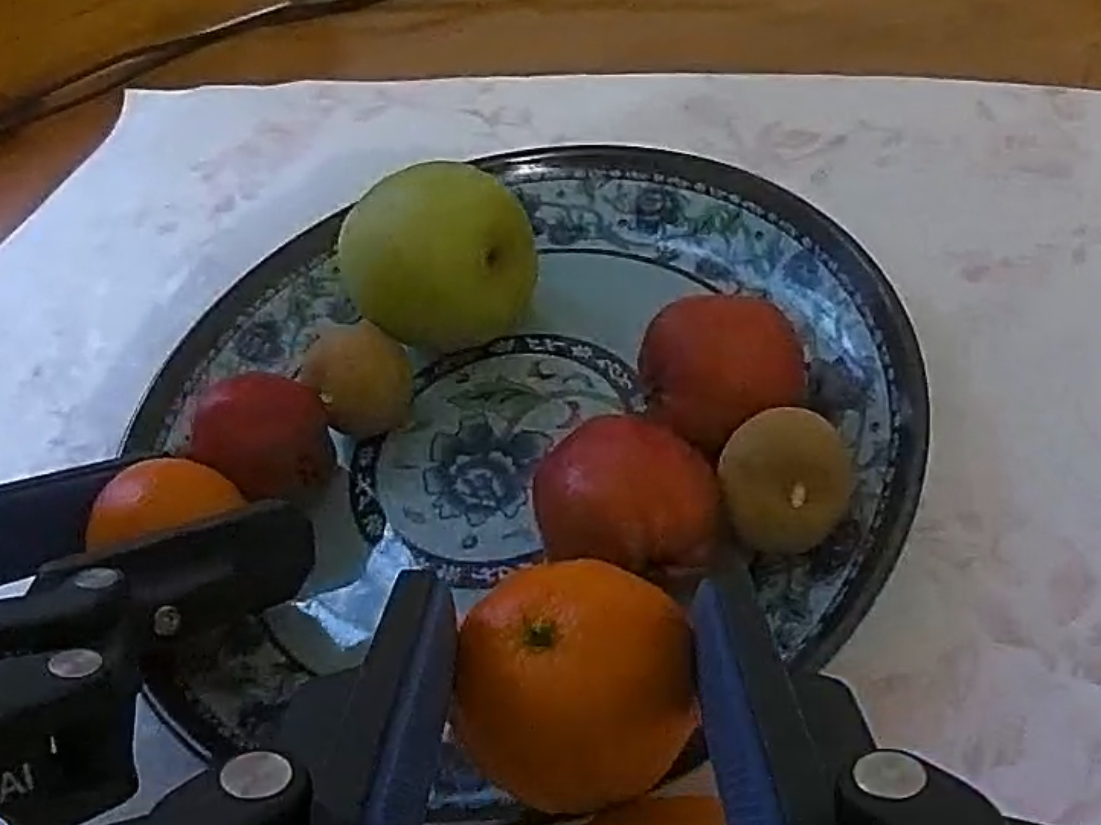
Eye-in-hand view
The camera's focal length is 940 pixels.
With y pointing up, when moving the mouse from the green apple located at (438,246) to the orange located at (574,700), is the vertical offset negative or positive? Negative
To focus on the green apple instead of the orange located at (574,700), should a photographer set the lens farther or nearer? Farther
If depth is the z coordinate along the optical axis, pointing away from the lens, is the depth of the green apple lower than that of the orange located at (574,700)? No
A horizontal line sweeps down the photo from the top edge. Which of the green apple or the orange located at (574,700) does it touch first? The green apple
